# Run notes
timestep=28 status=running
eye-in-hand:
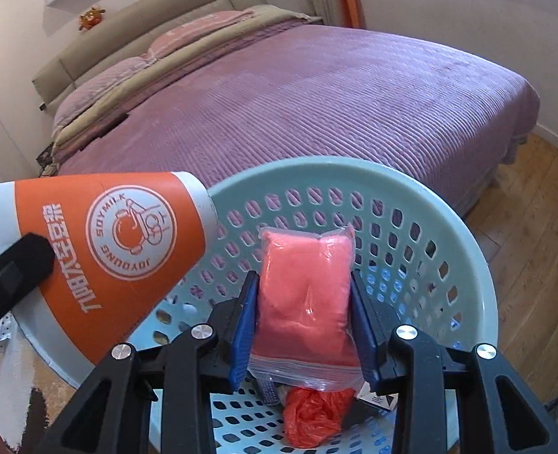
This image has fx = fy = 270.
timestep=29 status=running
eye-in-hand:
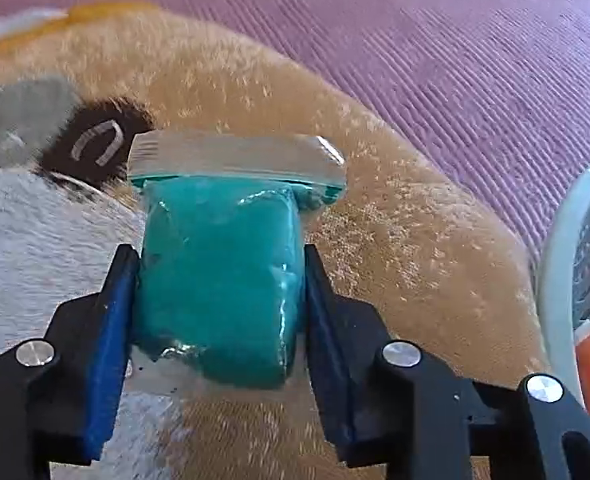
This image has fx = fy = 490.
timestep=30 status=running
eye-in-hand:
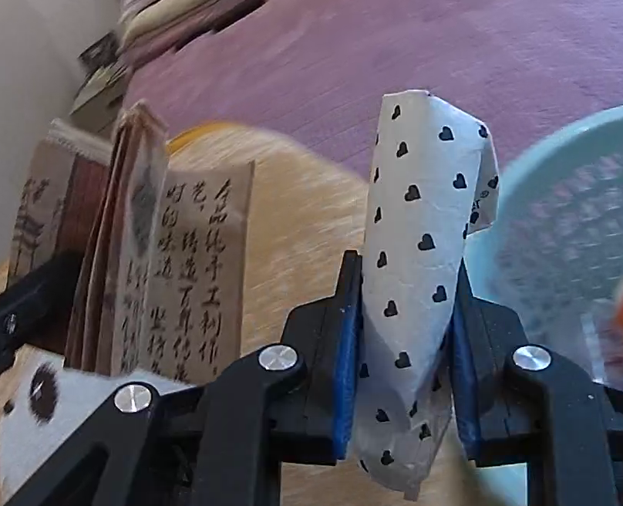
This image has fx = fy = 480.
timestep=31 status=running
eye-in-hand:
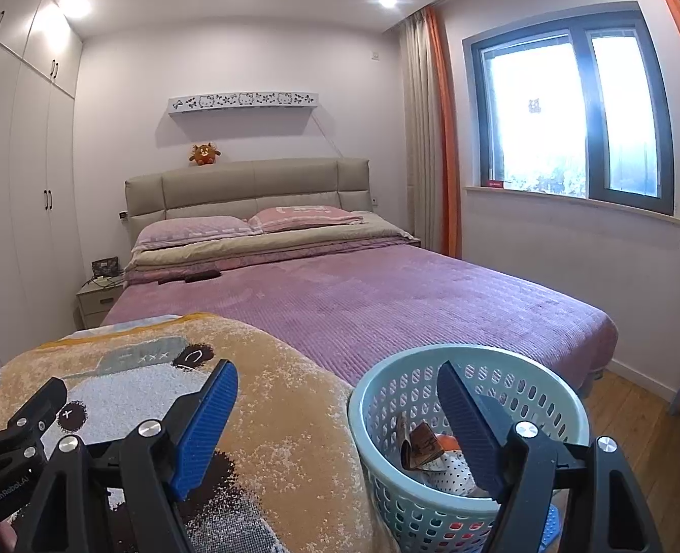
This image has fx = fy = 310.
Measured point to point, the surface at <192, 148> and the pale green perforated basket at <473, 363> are 2327 millimeters apart.
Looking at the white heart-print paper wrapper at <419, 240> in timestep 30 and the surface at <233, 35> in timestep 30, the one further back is the surface at <233, 35> in timestep 30.
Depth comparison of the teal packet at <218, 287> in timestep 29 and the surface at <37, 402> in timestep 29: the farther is the teal packet at <218, 287> in timestep 29.
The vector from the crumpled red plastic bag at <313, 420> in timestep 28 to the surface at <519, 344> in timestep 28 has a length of 797 millimeters.
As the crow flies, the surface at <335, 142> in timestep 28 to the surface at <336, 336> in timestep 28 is 465 millimeters.
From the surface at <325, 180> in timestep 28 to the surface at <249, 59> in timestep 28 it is 1120 millimeters.
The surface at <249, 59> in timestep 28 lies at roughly 1077 millimeters from the camera.
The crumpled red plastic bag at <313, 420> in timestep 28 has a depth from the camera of 207 millimeters.
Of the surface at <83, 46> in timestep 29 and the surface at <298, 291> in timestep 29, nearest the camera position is the surface at <298, 291> in timestep 29.
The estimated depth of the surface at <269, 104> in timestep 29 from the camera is 210 millimeters.
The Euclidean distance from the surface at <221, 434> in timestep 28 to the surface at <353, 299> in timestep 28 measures 169 millimeters.
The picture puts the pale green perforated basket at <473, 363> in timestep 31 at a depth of 393 millimeters.
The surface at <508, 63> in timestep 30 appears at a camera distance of 585 millimeters.
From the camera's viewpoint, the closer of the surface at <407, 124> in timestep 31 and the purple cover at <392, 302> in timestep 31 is the purple cover at <392, 302> in timestep 31.
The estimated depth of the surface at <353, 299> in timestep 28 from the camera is 102 millimeters.
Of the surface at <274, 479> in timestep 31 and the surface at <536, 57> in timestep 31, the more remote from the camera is the surface at <536, 57> in timestep 31.
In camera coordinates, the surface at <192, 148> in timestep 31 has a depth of 2006 millimeters.
